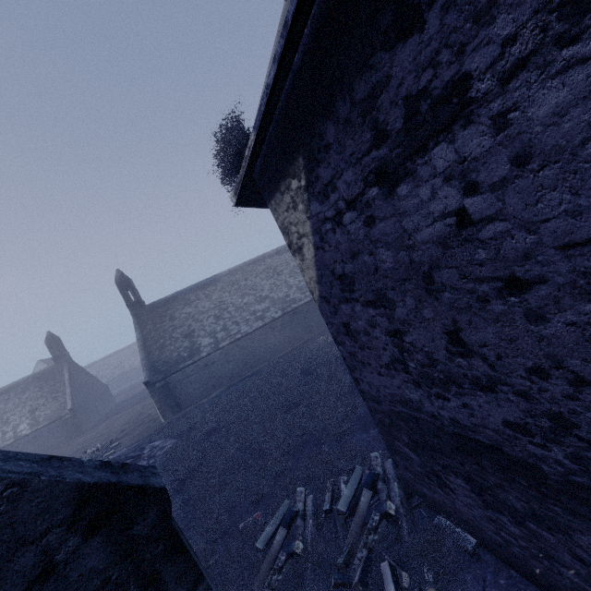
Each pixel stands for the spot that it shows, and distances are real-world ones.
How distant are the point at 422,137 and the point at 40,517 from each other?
3.94m

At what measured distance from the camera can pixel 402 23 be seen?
217cm

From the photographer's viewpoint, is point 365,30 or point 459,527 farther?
point 459,527

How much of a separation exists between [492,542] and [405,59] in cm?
621

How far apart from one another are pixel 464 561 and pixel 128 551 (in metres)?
4.98

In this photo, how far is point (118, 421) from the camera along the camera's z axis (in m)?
30.4

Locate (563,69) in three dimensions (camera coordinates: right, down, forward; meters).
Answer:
(1.43, -1.20, 1.57)

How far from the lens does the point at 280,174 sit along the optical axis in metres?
4.87

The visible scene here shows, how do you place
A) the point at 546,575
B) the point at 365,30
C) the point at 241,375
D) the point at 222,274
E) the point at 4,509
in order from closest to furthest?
the point at 4,509 < the point at 365,30 < the point at 546,575 < the point at 241,375 < the point at 222,274

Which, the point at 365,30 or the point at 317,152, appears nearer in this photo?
the point at 365,30

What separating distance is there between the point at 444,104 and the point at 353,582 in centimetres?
652

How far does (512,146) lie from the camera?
6.30 feet

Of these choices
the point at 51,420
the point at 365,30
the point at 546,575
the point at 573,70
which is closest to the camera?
the point at 573,70

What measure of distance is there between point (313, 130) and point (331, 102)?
20.1 inches

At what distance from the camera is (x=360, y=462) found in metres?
7.36

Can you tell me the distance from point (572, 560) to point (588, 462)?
1664 mm

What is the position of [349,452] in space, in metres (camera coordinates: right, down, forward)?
(1.44, 4.18, 7.85)

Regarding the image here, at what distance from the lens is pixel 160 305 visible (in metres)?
28.0

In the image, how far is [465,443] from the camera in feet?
12.5

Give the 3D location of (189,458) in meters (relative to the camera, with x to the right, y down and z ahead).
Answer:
(-4.41, 6.80, 12.33)

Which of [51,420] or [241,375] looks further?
[51,420]

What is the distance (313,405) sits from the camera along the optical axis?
11.6 metres

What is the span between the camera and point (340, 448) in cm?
820
